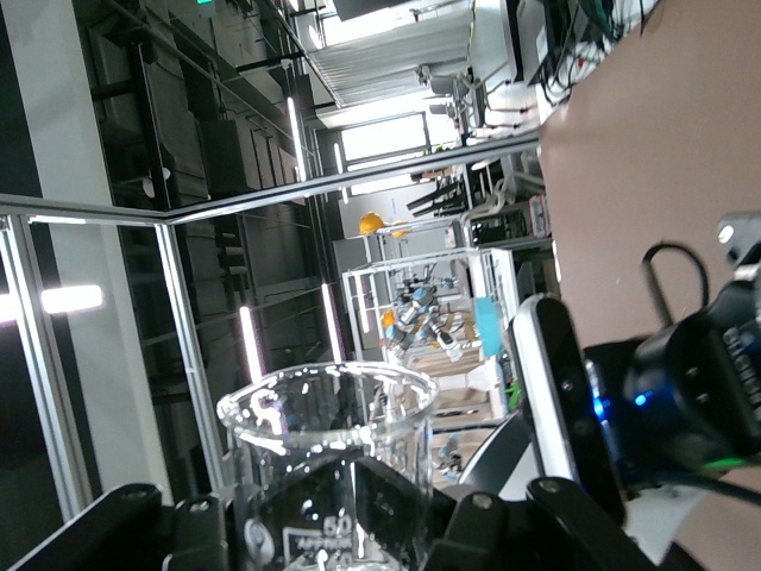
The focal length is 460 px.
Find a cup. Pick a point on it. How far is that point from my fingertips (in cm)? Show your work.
Where the fingertips would meet: pixel (352, 455), depth ~ 16.4 cm
Cup: pixel (331, 439), depth ~ 9.4 cm
Forward = object depth - fingertip depth = 9.4 - 16.4 = -7.0 cm
Right of the fingertips ~ 0.0 cm
Down from the fingertips ~ -2.9 cm
Distance = sqrt(forward**2 + right**2 + down**2) = sqrt((-7.0)**2 + 0.0**2 + (-2.9)**2) = 7.6 cm
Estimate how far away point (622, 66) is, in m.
0.71
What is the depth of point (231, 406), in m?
0.11
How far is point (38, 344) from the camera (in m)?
0.96
